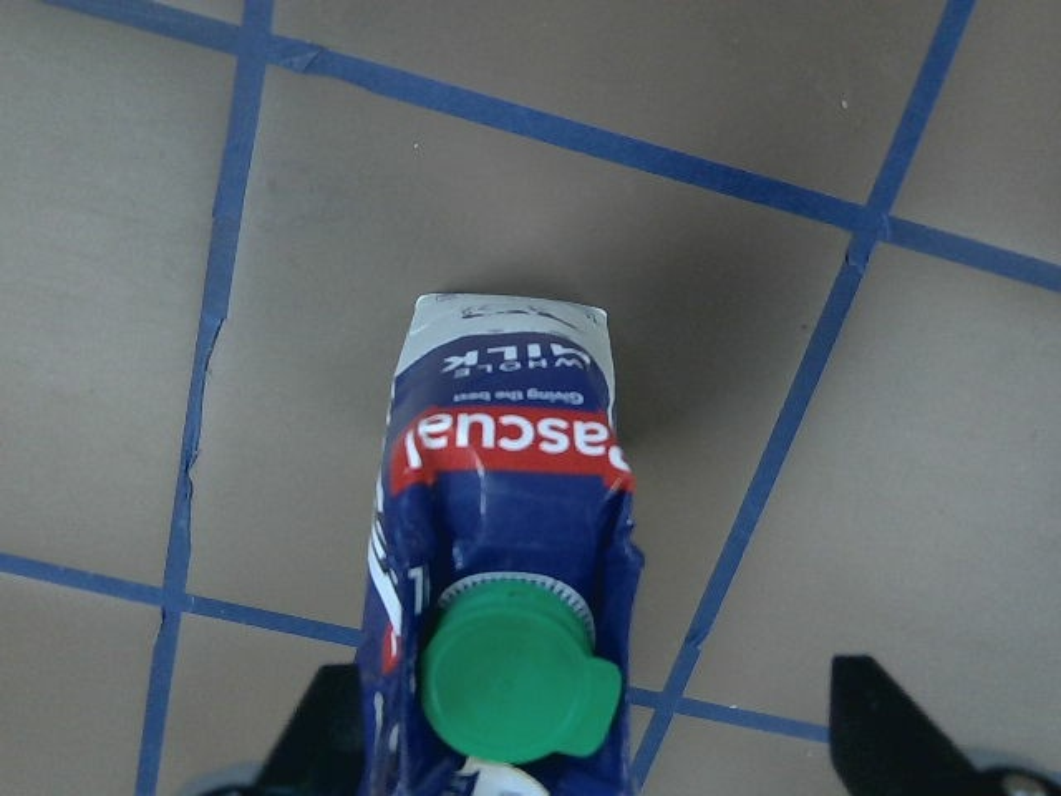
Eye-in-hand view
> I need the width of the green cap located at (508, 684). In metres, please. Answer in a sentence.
For the green cap located at (508, 684), the width is 0.034 metres.
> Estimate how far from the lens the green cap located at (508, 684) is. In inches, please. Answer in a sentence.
From the viewpoint of this photo, the green cap located at (508, 684) is 5.2 inches away.
